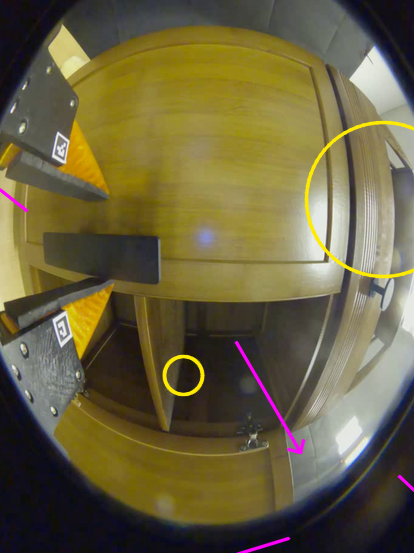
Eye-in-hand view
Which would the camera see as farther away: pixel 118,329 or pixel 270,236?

pixel 118,329

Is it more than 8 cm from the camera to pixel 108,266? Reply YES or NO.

YES

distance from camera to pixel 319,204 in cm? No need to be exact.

16

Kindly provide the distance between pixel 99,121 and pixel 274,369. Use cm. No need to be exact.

56

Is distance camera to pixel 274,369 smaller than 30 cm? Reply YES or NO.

NO

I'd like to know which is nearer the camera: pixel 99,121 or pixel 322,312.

pixel 99,121

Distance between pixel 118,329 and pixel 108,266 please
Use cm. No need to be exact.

56

